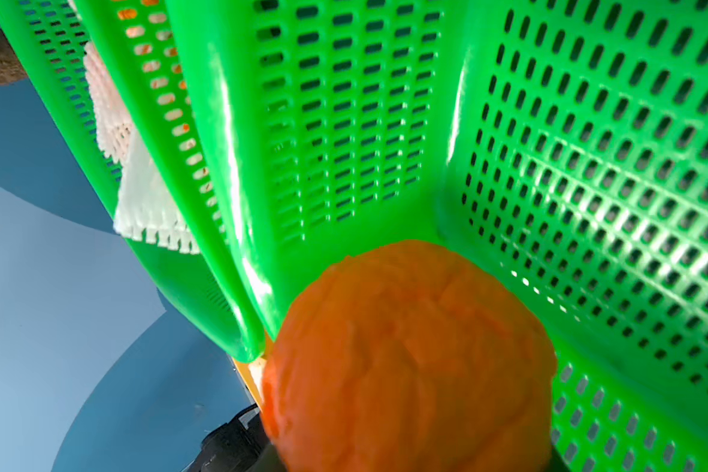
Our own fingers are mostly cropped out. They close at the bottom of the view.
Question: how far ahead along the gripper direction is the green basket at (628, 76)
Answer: about 6.4 cm

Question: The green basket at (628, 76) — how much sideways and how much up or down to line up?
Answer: right by 6.9 cm; up by 6.4 cm

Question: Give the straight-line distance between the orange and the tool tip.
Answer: about 3.1 cm

